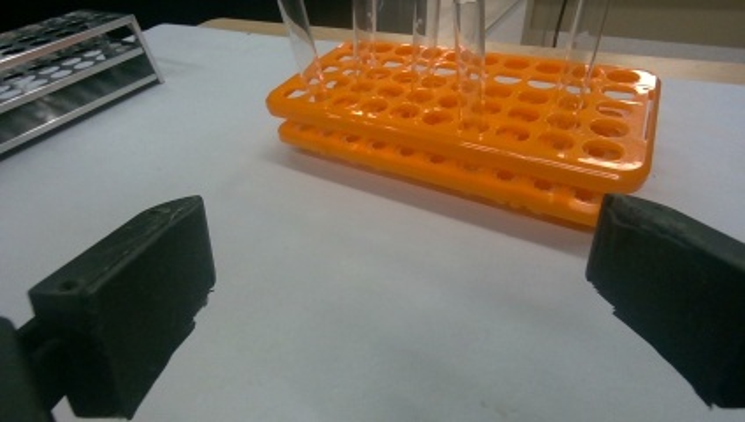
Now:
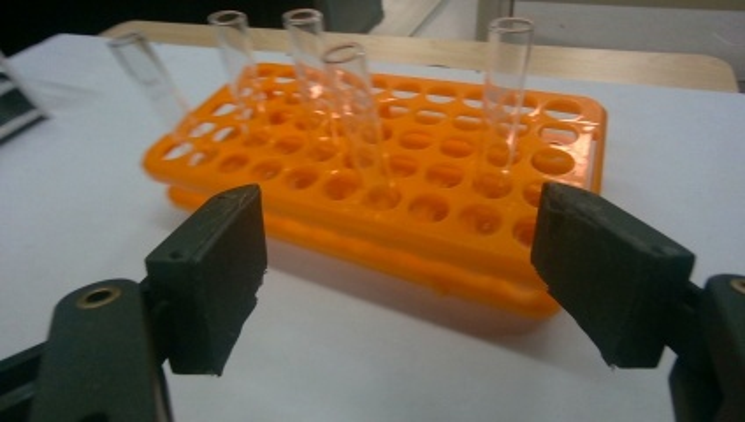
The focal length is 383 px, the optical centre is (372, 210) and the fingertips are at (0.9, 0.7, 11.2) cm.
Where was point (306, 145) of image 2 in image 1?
[406, 92]
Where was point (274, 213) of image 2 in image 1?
[376, 145]
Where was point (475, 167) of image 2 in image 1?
[550, 109]
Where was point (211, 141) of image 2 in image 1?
[325, 87]
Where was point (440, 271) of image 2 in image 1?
[514, 189]
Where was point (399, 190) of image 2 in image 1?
[487, 122]
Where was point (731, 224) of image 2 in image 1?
out of view
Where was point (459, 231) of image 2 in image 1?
[538, 147]
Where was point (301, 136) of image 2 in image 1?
[401, 86]
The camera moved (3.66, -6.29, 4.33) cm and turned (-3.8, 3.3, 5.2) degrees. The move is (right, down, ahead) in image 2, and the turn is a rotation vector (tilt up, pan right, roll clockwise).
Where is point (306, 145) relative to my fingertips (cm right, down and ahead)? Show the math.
Same point in image 1: (406, 92)
Lens distortion: small
Without the rotation = (406, 92) rotated by (3.8, -3.3, -5.2) degrees = (372, 62)
Shift in y = 62 - 145 = -83 px
Pixels from centre = 62 - 210 = -148 px
Depth = (focal length · move down - pixels from centre · move ahead) / shift = (383 · (-6.29) - (-148) · 4.33) / (-83) = (-2409.07 - (-640.84)) / (-83) = -1768.23 / (-83) = 21.3 cm
Right of the camera = (x - centre x) · depth / focal length = (306 - 372) · 21.3 / 383 = -3.7 cm
Down from the camera = (y - centre y) · depth / focal length = (145 - 210) · 21.3 / 383 = -3.6 cm
From the fingertips = (right, down, depth) - fingertips = (-3.7, -3.6, 21.3) - (0.9, 0.7, 11.2) = (-4.6, -4.3, 10.1) cm
Between the fingers? no
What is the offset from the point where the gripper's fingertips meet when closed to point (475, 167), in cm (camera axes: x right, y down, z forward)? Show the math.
Same point in image 1: (550, 109)
Lens distortion: small
Without the rotation = (550, 109) rotated by (3.8, -3.3, -5.2) degrees = (516, 69)
Shift in y = 69 - 167 = -98 px
Pixels from centre = 69 - 210 = -141 px
Depth = (focal length · move down - pixels from centre · move ahead) / shift = (383 · (-6.29) - (-141) · 4.33) / (-98) = (-2409.07 - (-610.53)) / (-98) = -1798.54 / (-98) = 18.4 cm
Right of the camera = (x - centre x) · depth / focal length = (475 - 372) · 18.4 / 383 = 4.9 cm
Down from the camera = (y - centre y) · depth / focal length = (167 - 210) · 18.4 / 383 = -2.1 cm
From the fingertips = (right, down, depth) - fingertips = (4.9, -2.1, 18.4) - (0.9, 0.7, 11.2) = (4.0, -2.8, 7.2) cm
Between the fingers? no
